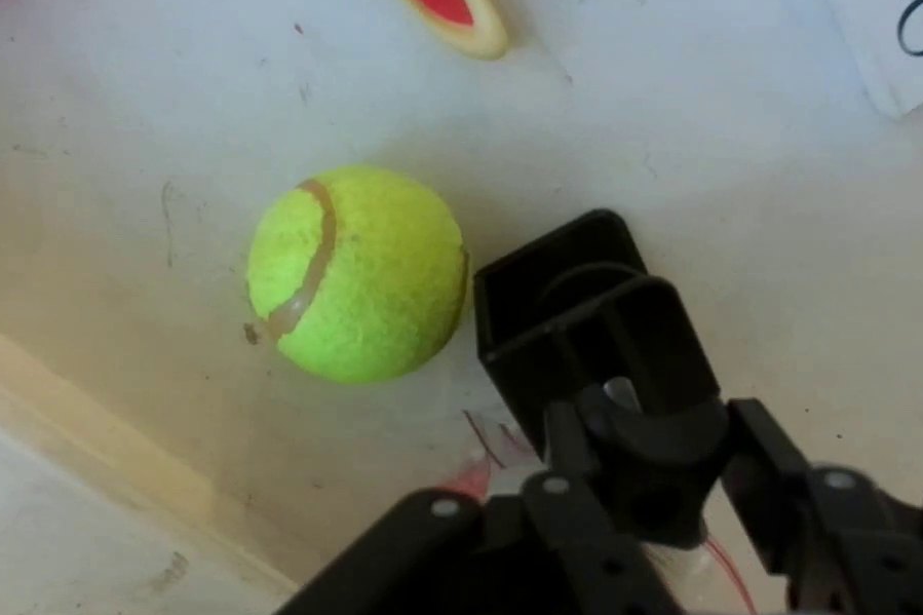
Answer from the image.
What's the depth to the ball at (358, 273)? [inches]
About 7.5 inches
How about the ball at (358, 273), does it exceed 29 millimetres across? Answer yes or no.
Yes
